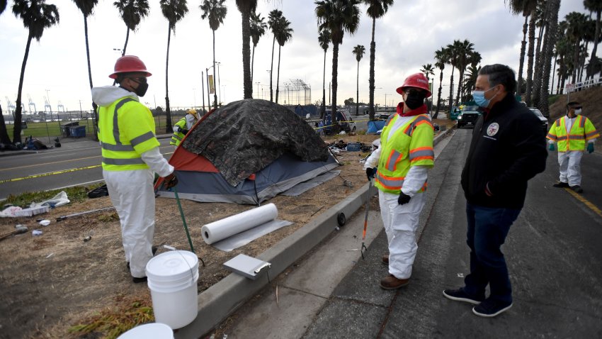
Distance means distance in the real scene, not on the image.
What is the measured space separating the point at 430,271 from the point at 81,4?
84.1 feet

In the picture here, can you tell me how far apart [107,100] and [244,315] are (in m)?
2.34

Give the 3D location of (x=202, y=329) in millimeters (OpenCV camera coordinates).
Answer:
(-777, 1265, 2564)

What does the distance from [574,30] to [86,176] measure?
176 ft

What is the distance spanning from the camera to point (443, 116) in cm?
4603

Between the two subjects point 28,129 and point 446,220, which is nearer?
point 446,220

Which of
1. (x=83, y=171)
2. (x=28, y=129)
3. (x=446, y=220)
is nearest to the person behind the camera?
(x=446, y=220)

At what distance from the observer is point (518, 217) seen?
515cm

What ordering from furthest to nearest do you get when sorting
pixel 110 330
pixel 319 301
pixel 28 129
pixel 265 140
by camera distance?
pixel 28 129
pixel 265 140
pixel 319 301
pixel 110 330

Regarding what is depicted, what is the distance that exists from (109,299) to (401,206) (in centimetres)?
277

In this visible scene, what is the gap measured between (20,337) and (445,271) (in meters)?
3.81

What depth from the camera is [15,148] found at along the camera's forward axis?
17469 mm

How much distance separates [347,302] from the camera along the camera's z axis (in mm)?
2957

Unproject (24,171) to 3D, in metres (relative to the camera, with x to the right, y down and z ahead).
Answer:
(-8.87, 0.06, 10.38)

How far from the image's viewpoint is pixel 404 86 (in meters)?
3.01

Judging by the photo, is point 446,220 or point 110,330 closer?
point 110,330

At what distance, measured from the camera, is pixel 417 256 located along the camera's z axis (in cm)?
382

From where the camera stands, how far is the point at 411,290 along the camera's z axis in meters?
3.12

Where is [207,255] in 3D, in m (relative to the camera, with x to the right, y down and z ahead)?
(-1.10, 1.02, 3.84)

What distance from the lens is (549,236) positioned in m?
4.34

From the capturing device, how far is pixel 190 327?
246 cm

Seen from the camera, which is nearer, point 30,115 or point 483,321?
point 483,321

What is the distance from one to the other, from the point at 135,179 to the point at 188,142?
11.0 feet
